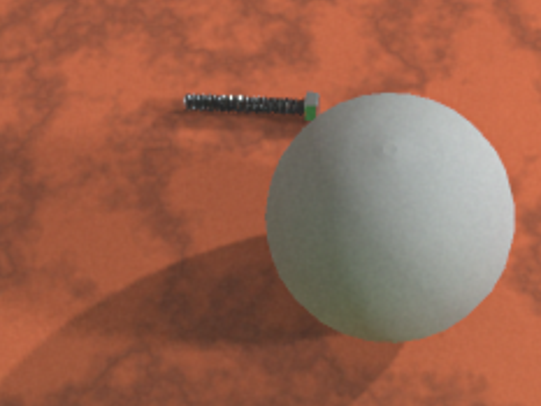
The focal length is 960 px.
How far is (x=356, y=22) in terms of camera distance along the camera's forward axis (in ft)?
0.762

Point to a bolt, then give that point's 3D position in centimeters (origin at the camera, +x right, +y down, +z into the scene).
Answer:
[254,105], at (-0.3, -2.1, 21.8)

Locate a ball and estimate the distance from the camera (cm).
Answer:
[388, 216], 15.5 cm

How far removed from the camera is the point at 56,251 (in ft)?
0.686

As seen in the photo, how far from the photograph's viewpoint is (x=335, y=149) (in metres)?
0.162

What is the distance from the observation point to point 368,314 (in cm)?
16.3

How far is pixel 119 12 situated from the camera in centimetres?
24.1
